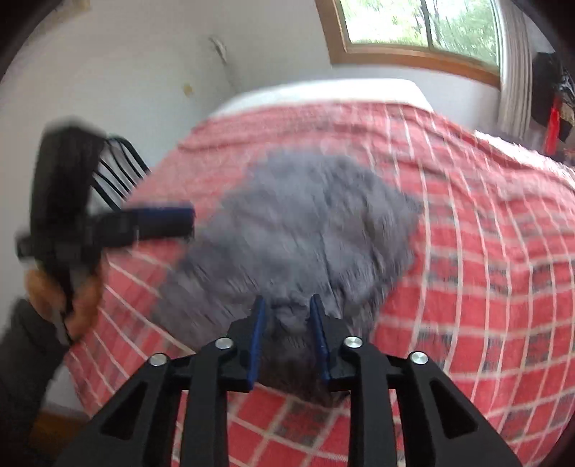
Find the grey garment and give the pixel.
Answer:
(309,216)

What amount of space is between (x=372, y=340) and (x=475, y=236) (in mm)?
211

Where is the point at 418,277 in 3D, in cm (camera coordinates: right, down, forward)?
(15.0, 3.7, 22.1)

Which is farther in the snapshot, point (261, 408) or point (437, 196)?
point (437, 196)

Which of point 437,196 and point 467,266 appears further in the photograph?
point 437,196

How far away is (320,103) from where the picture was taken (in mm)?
641

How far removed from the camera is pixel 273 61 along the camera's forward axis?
1346mm

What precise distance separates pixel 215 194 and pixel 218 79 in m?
1.744

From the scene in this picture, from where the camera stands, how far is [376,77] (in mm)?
1248

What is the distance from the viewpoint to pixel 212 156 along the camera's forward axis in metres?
0.569

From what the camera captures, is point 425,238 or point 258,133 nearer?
point 425,238

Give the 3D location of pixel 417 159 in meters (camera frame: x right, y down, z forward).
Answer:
(0.246, -0.162, 0.344)

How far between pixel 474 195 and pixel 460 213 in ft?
0.228

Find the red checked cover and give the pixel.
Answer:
[485, 252]

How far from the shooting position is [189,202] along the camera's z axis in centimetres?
44.4

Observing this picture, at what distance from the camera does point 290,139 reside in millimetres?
498

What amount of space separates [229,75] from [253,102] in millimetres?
1081

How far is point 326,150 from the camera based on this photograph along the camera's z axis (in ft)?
1.399

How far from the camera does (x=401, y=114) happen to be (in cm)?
47.8
